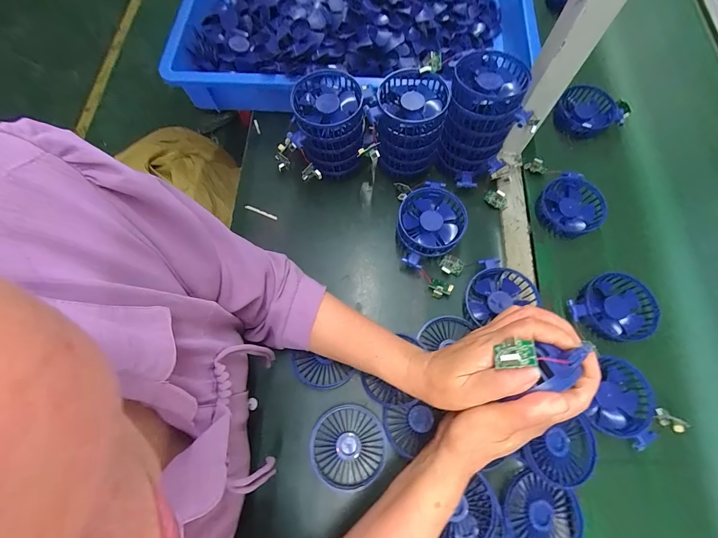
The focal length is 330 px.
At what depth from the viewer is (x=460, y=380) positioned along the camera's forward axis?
0.284m

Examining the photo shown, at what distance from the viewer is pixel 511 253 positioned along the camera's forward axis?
47.3 cm

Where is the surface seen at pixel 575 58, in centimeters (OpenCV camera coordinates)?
(24.3, -23.7, 37.7)

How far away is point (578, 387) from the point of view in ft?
0.904

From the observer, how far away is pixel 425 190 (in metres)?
0.457

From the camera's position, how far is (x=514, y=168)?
1.690ft

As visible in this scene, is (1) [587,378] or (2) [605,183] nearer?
(1) [587,378]

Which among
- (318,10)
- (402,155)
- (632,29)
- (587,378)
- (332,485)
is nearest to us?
(587,378)

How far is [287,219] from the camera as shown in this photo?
512 millimetres

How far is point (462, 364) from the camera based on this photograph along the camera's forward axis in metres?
0.288

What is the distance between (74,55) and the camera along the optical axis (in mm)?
306

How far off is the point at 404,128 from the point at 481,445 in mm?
352

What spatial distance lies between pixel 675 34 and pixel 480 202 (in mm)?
509

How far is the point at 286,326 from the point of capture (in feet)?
1.203

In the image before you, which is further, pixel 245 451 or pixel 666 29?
pixel 666 29

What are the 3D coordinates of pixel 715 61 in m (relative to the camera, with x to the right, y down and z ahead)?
(0.625, -0.365, 0.587)

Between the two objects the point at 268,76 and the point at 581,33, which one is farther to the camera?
the point at 268,76

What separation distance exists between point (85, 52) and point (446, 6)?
0.520 meters

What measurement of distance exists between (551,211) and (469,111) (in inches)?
7.88

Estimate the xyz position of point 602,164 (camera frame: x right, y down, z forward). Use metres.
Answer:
(0.396, -0.170, 0.546)

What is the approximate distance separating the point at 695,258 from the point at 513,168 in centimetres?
29.8

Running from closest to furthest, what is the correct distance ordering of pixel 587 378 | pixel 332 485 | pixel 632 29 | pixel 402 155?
pixel 587 378 → pixel 332 485 → pixel 402 155 → pixel 632 29

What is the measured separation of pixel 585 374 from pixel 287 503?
335mm
